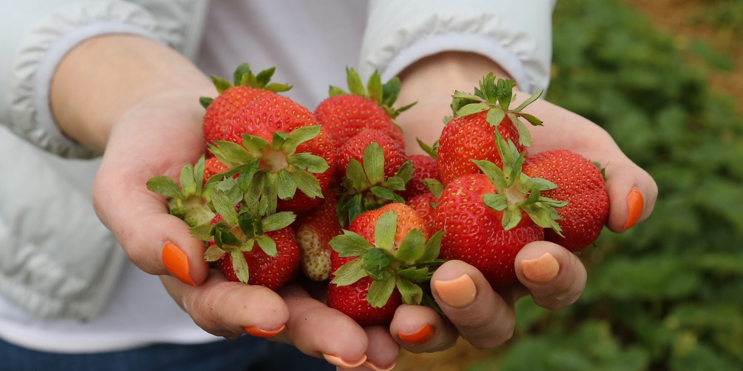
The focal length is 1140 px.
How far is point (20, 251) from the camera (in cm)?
53.6
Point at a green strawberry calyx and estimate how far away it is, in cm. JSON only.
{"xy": [272, 164], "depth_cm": 42.4}
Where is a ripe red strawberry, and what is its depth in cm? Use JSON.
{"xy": [494, 216], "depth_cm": 41.4}
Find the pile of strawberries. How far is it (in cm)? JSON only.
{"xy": [374, 190], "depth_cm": 44.0}
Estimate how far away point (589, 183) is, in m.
0.430
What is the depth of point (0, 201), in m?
0.536
